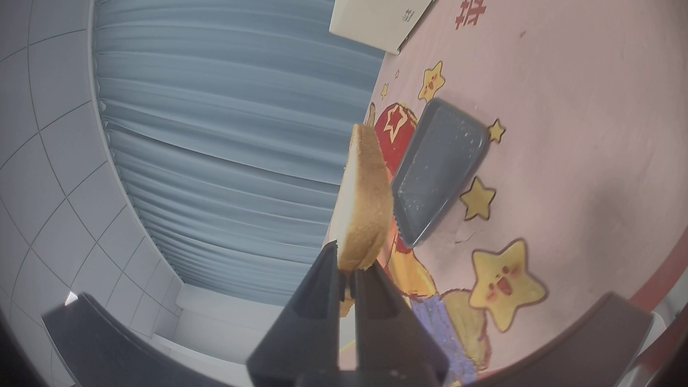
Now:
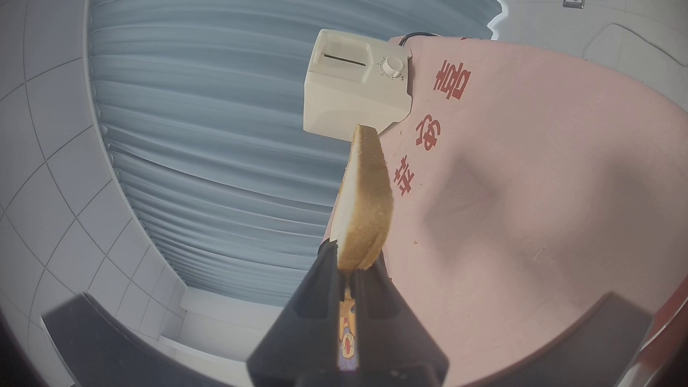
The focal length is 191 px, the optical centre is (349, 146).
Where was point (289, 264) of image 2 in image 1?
[292, 257]
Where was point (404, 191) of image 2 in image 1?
[477, 17]
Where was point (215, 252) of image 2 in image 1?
[213, 243]
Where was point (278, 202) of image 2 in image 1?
[283, 180]
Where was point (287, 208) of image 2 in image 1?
[293, 189]
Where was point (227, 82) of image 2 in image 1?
[236, 44]
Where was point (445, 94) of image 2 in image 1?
out of view
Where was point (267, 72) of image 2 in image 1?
[279, 31]
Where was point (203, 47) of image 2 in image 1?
[214, 9]
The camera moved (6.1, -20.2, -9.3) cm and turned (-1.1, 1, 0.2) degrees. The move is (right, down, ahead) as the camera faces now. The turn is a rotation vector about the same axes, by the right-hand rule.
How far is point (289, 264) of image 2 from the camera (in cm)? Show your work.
In image 1: (292, 257)
Lens distortion: too large to triangulate
Depth by eye ≈ 187.7 cm
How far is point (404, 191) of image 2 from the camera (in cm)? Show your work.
In image 1: (477, 17)
Lens distortion: too large to triangulate
Depth by eye ≈ 24.9 cm
